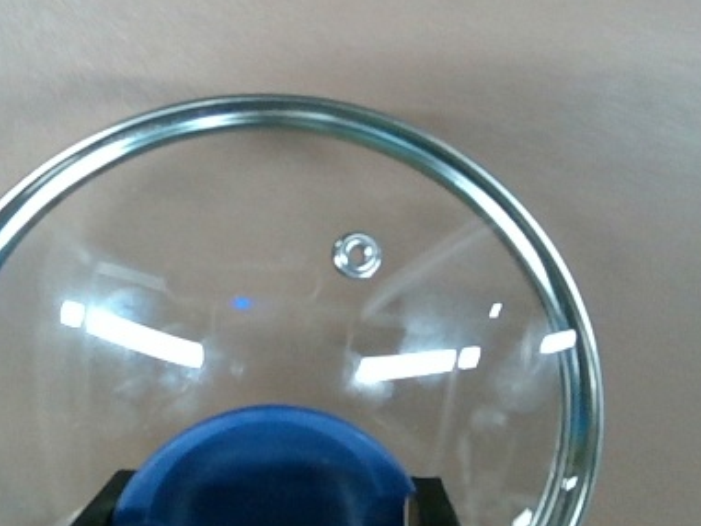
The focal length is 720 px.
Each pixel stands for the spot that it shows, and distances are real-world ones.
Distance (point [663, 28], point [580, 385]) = 12.3 centimetres
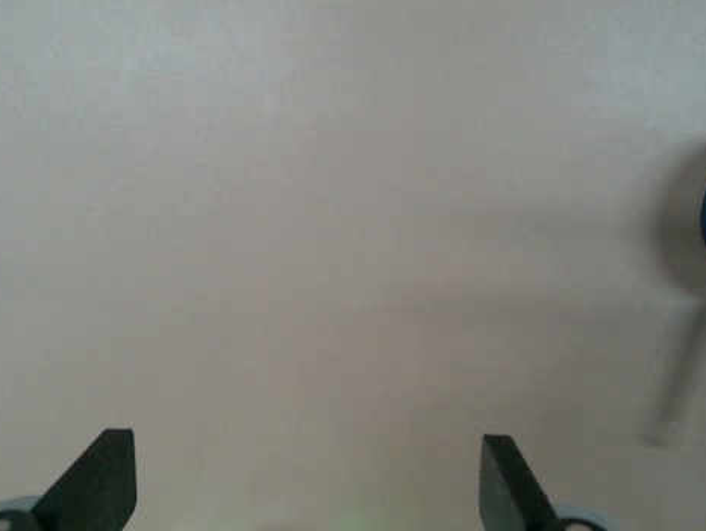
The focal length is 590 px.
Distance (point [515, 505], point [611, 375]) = 60.4 centimetres
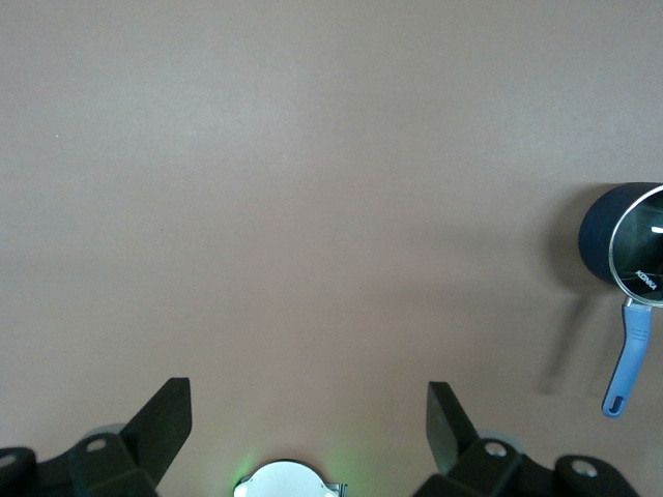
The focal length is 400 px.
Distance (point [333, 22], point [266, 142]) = 19.2 centimetres
